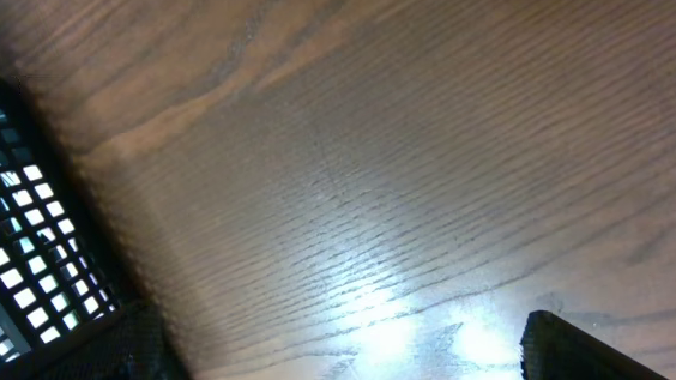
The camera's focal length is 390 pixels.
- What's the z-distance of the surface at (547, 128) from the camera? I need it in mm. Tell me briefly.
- Roughly 202 mm.
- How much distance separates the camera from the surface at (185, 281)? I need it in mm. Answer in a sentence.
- I'd say 263 mm.
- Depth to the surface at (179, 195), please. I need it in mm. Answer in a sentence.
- The camera is 244 mm from the surface at (179, 195).
